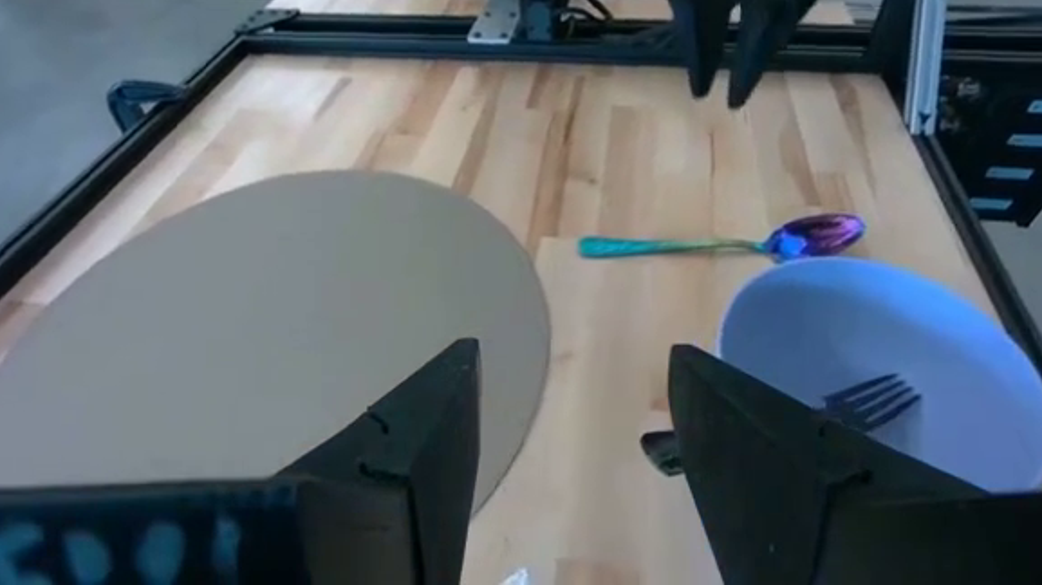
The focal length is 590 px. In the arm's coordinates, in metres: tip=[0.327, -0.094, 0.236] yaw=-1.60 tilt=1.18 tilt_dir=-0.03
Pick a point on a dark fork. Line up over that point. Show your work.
Dark fork: pixel (871, 403)
Where the gripper would land: below the image
Gap right in the image ≈ 0.185 m
Gap up in the image ≈ 0.121 m
Image right, in the arm's axes = (cos(yaw), sin(yaw)) = (cos(-1.60), sin(-1.60)) = (-0.029, -1.000)
Image up, in the arm's axes = (-sin(yaw), cos(yaw)) = (1.000, -0.029)
Move = gap right × image right + gap up × image up = 0.185 × (-0.029, -1.000) + 0.121 × (1.000, -0.029) = (0.116, -0.189) m
New position = tip + move = (0.327, -0.094) + (0.116, -0.189) = (0.443, -0.283) m
Distance to move = √(0.116² + (-0.189)²) = 0.222 m
Already lined up (within 0.02 m)? 0.222 ≥ 0.02, so no
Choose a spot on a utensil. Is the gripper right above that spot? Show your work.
Utensil: pixel (818, 233)
Where the gripper would land: below the image
Gap right in the image ≈ 0.199 m
Gap up in the image ≈ 0.256 m
Image right, in the arm's axes = (cos(yaw), sin(yaw)) = (cos(-1.60), sin(-1.60)) = (-0.029, -1.000)
Image up, in the arm's axes = (-sin(yaw), cos(yaw)) = (1.000, -0.029)
Move = gap right × image right + gap up × image up = 0.199 × (-0.029, -1.000) + 0.256 × (1.000, -0.029) = (0.250, -0.206) m
New position = tip + move = (0.327, -0.094) + (0.250, -0.206) = (0.577, -0.300) m
Distance to move = √(0.250² + (-0.206)²) = 0.324 m
Lined up (within 0.02 m)? 0.324 ≥ 0.02, so no
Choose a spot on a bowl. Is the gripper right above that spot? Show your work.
Bowl: pixel (838, 322)
Where the gripper would land: below the image
Gap right in the image ≈ 0.177 m
Gap up in the image ≈ 0.166 m
Image right, in the arm's axes = (cos(yaw), sin(yaw)) = (cos(-1.60), sin(-1.60)) = (-0.029, -1.000)
Image up, in the arm's axes = (-sin(yaw), cos(yaw)) = (1.000, -0.029)
Move = gap right × image right + gap up × image up = 0.177 × (-0.029, -1.000) + 0.166 × (1.000, -0.029) = (0.161, -0.182) m
New position = tip + move = (0.327, -0.094) + (0.161, -0.182) = (0.488, -0.276) m
Distance to move = √(0.161² + (-0.182)²) = 0.243 m
Lined up (within 0.02 m)? 0.243 ≥ 0.02, so no
